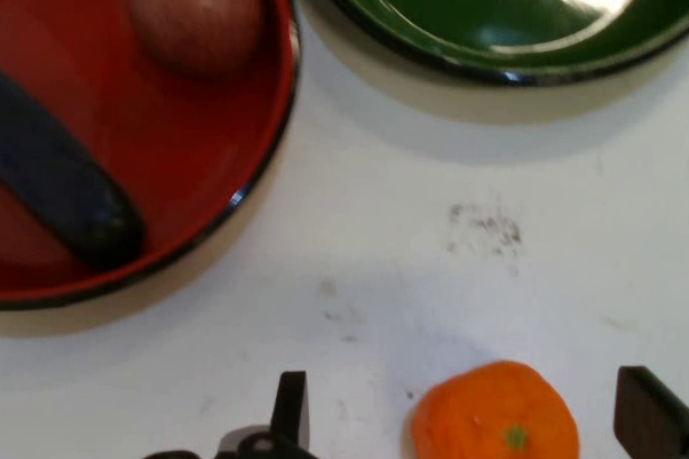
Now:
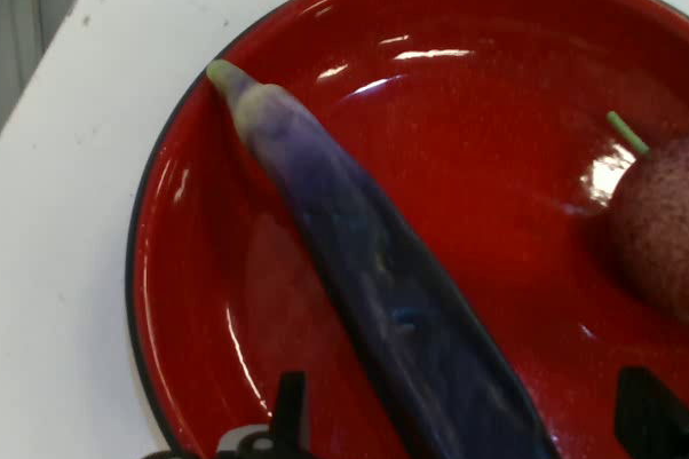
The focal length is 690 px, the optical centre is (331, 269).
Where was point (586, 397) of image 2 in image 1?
[163, 150]
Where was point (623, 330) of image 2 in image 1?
[183, 99]
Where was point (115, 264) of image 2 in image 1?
out of view
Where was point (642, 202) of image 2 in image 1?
out of view
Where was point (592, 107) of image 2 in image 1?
out of view
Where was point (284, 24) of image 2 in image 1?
out of view
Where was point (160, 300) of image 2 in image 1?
out of view
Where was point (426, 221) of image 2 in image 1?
[32, 64]
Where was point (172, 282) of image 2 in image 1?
out of view
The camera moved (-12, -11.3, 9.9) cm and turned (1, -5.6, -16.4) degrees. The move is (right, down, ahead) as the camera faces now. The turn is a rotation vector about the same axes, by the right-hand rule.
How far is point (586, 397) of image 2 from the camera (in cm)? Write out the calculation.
Same point in image 1: (163, 150)
Lens distortion: small
Without the rotation = (163, 150) rotated by (-1, 5.6, 16.4) degrees = (270, 132)
Parallax in x = 270 - 586 = -316 px
Pixels from centre = 270 - 331 = -61 px
Depth = (focal length × move right - pixels from centre × move ahead) / parallax = (690 × (-12) - (-61) × 9.9) / (-316) = (-8280 - (-603.9)) / (-316) = -7676.1 / (-316) = 24.3 cm
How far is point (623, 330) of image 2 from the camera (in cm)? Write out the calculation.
Same point in image 1: (183, 99)
Lens distortion: small
Without the rotation = (183, 99) rotated by (-1, 5.6, 16.4) degrees = (303, 89)
Parallax in x = 303 - 623 = -320 px
Pixels from centre = 303 - 331 = -28 px
Depth = (focal length × move right - pixels from centre × move ahead) / parallax = (690 × (-12) - (-28) × 9.9) / (-320) = (-8280 - (-277.2)) / (-320) = -8002.8 / (-320) = 25.0 cm
